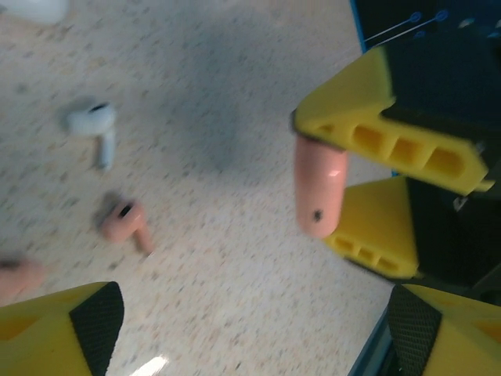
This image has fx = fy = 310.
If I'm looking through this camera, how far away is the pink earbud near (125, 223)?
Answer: approximately 14.7 cm
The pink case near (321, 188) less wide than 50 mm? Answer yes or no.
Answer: yes
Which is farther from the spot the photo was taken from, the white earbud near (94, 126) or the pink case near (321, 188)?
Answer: the white earbud
